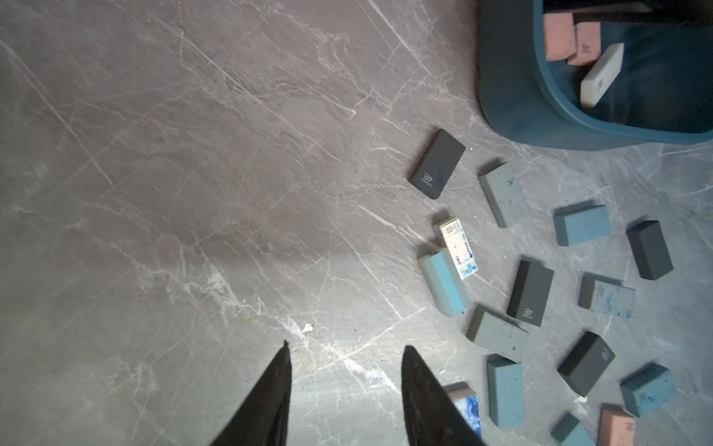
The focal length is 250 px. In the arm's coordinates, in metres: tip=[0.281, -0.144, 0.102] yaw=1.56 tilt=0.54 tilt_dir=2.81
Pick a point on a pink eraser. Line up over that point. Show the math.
Pink eraser: at (560, 44)
Going straight down, the gripper lands at: (326, 298)
Error right in the picture ≈ 0.184 m
Error up in the picture ≈ 0.184 m
Picture right, in the arm's axes = (cos(yaw), sin(yaw)) = (cos(1.56), sin(1.56)) = (0.011, 1.000)
Picture up, in the arm's axes = (-sin(yaw), cos(yaw)) = (-1.000, 0.011)
Move = error right × picture right + error up × picture up = 0.184 × (0.011, 1.000) + 0.184 × (-1.000, 0.011) = (-0.182, 0.186) m
Target = tip + move = (0.281, -0.144) + (-0.182, 0.186) = (0.099, 0.042) m
Length of the move = √((-0.182)² + 0.186²) = 0.260 m
Lined up to begin with (within 0.02 m)? 0.260 ≥ 0.02, so no
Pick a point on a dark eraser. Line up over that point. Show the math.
Dark eraser: at (439, 160)
Going straight down, the gripper lands at: (326, 298)
Error right in the picture ≈ 0.084 m
Error up in the picture ≈ 0.096 m
Picture right, in the arm's axes = (cos(yaw), sin(yaw)) = (cos(1.56), sin(1.56)) = (0.011, 1.000)
Picture up, in the arm's axes = (-sin(yaw), cos(yaw)) = (-1.000, 0.011)
Move = error right × picture right + error up × picture up = 0.084 × (0.011, 1.000) + 0.096 × (-1.000, 0.011) = (-0.095, 0.085) m
Target = tip + move = (0.281, -0.144) + (-0.095, 0.085) = (0.186, -0.059) m
Length of the move = √((-0.095)² + 0.085²) = 0.127 m
Lined up to begin with (within 0.02 m)? 0.127 ≥ 0.02, so no
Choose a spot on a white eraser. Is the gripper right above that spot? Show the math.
White eraser: at (449, 228)
Going straight down, the gripper lands at: (326, 298)
Error right in the picture ≈ 0.090 m
Error up in the picture ≈ 0.048 m
Picture right, in the arm's axes = (cos(yaw), sin(yaw)) = (cos(1.56), sin(1.56)) = (0.011, 1.000)
Picture up, in the arm's axes = (-sin(yaw), cos(yaw)) = (-1.000, 0.011)
Move = error right × picture right + error up × picture up = 0.090 × (0.011, 1.000) + 0.048 × (-1.000, 0.011) = (-0.047, 0.091) m
Target = tip + move = (0.281, -0.144) + (-0.047, 0.091) = (0.234, -0.053) m
Length of the move = √((-0.047)² + 0.091²) = 0.102 m
Lined up (within 0.02 m)? 0.102 ≥ 0.02, so no
